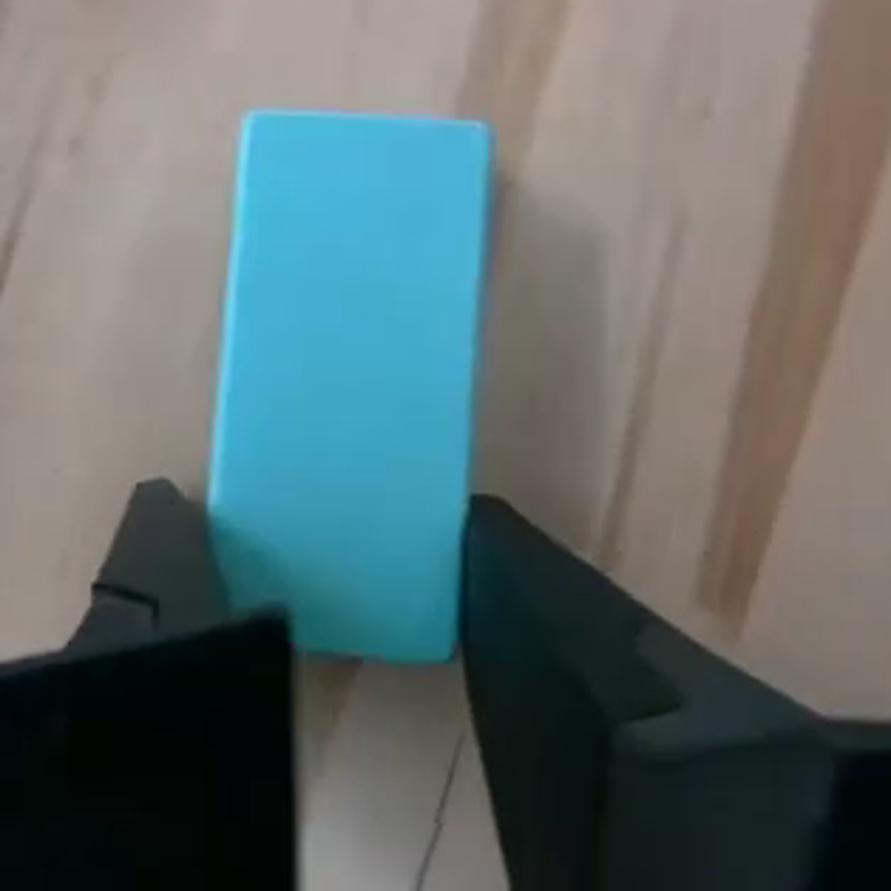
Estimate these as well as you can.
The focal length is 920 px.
Q: How long is it, the stray blue block?
A: I'd put the stray blue block at 2.1 in.
Q: Not the length, the width: how wide is the stray blue block?
A: It's about 1.0 in across.
